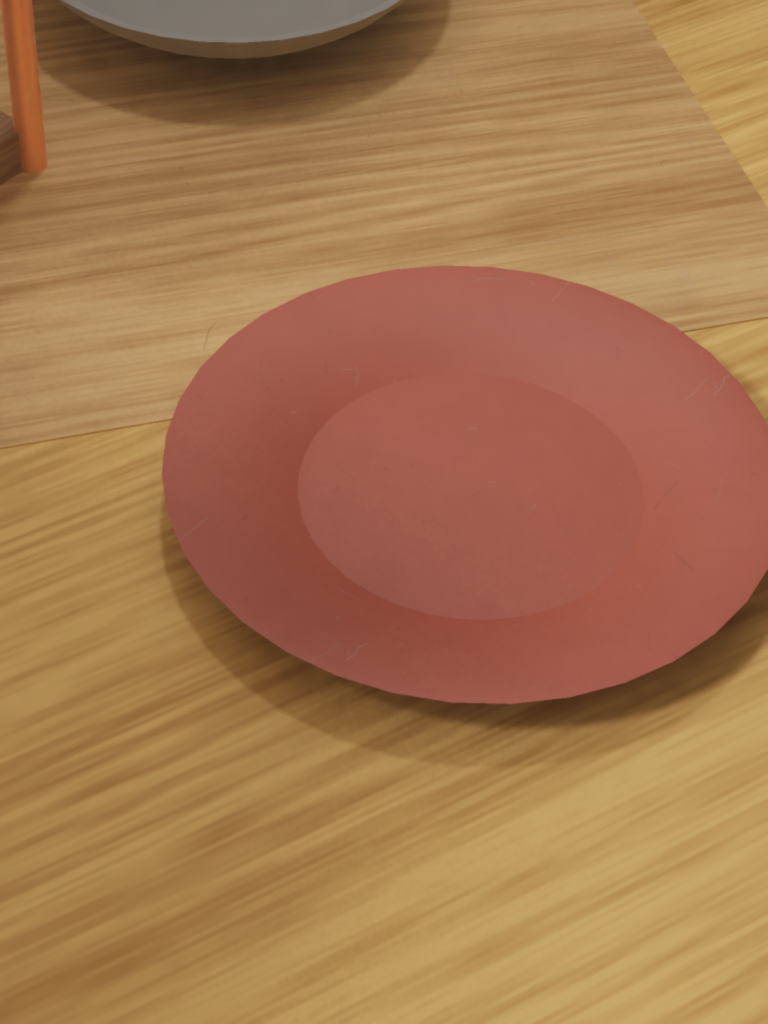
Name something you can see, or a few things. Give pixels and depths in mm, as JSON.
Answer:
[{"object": "plate", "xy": [471, 484], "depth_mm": 633}]

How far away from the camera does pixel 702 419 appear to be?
644 millimetres

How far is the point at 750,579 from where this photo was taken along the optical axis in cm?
59.6

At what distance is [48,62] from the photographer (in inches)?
30.74

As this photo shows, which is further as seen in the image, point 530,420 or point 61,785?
point 530,420

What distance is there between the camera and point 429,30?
803 mm

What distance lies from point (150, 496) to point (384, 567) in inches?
2.91

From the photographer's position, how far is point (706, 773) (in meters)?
0.57

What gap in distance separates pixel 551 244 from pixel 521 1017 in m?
0.29

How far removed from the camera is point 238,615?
581 mm

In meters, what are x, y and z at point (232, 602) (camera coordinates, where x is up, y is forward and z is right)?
(-0.024, 0.584, -0.040)

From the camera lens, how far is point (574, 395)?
0.66 meters

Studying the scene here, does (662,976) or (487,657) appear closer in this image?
(662,976)

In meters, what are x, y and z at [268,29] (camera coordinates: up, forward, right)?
(0.174, 0.793, -0.042)

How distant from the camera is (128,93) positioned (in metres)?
0.77

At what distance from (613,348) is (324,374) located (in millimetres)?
88

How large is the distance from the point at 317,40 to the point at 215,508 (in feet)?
0.71

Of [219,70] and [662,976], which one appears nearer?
[662,976]
